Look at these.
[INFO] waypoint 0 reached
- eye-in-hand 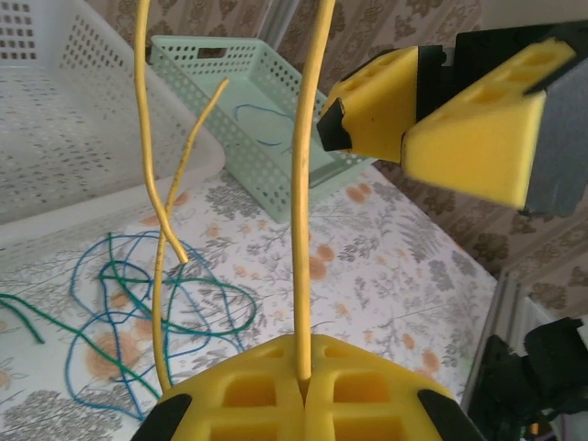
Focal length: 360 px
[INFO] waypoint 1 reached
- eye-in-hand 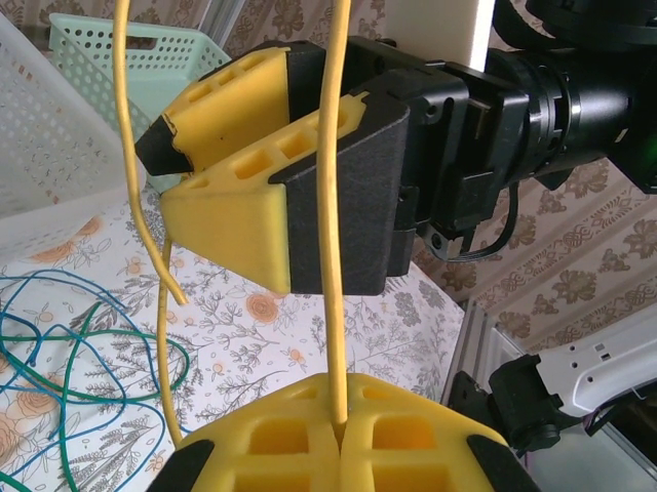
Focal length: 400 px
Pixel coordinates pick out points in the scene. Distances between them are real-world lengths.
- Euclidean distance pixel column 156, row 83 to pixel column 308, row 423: 26.4 inches
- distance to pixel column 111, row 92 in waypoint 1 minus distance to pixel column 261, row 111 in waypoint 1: 11.3 inches
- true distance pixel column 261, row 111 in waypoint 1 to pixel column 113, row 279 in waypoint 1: 11.7 inches
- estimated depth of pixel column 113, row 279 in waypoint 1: 14.8 inches
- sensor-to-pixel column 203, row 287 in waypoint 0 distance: 15.4 inches
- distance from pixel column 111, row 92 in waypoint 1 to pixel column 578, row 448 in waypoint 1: 33.9 inches
